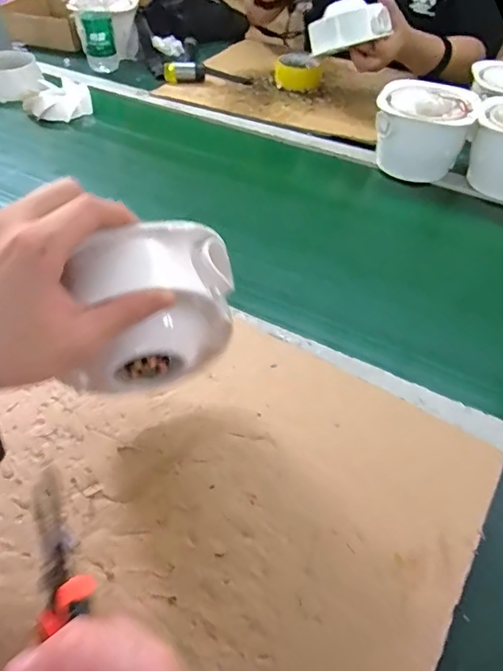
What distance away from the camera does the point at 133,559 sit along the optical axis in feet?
1.124

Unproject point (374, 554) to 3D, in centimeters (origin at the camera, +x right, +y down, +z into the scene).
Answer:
(8.5, 15.3, 34.0)

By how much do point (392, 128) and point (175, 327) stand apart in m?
0.533

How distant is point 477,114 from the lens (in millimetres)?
666

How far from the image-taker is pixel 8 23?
3.543 ft

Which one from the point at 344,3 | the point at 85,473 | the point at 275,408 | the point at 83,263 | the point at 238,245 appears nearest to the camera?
the point at 83,263

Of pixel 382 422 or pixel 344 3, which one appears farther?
pixel 344 3

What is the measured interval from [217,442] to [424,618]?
0.192 meters

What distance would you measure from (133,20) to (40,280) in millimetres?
1020

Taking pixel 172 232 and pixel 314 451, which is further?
pixel 314 451

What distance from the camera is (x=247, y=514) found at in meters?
0.362

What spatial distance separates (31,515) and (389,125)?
2.160 ft

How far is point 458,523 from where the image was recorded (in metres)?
0.357

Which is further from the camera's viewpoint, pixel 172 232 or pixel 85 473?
pixel 85 473

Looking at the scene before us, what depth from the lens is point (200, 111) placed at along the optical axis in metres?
0.894

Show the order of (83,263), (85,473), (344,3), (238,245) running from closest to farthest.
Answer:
(83,263) < (85,473) < (238,245) < (344,3)

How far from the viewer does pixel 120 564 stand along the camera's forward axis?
1.116ft

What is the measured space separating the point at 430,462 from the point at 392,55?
0.794m

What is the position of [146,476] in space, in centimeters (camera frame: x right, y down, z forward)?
(-8.3, 11.1, 38.4)

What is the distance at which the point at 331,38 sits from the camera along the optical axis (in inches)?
31.75

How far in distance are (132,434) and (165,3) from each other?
3.687 ft

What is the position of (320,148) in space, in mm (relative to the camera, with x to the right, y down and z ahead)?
(113, -307, 800)

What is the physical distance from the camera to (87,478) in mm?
383
